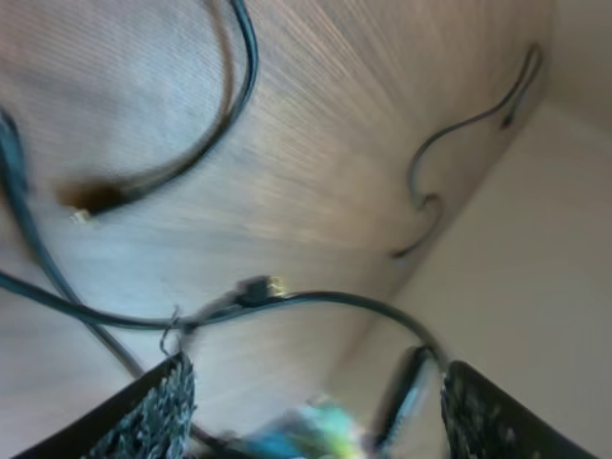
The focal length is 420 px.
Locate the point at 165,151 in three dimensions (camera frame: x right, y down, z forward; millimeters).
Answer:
(-72, -40, 216)

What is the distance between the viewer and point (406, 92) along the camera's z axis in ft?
1.193

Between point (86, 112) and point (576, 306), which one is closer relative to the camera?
point (86, 112)

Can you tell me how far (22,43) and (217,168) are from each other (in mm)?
119

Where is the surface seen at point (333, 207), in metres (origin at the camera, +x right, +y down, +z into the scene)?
(0.027, -0.021, 0.396)

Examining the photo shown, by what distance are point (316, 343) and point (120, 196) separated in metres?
0.478

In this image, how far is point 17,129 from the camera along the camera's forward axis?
16.1 centimetres

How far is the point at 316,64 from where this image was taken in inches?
10.21

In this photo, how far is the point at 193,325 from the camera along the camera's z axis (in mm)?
339

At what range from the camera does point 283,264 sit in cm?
39.2

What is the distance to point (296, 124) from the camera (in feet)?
0.918

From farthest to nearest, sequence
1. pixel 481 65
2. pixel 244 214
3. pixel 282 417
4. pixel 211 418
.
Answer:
pixel 282 417 > pixel 211 418 > pixel 481 65 > pixel 244 214

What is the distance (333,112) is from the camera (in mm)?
303

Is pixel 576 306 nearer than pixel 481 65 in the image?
No

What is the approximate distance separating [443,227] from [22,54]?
2.429 ft

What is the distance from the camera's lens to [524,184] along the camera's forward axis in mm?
785

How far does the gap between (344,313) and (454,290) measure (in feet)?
0.991
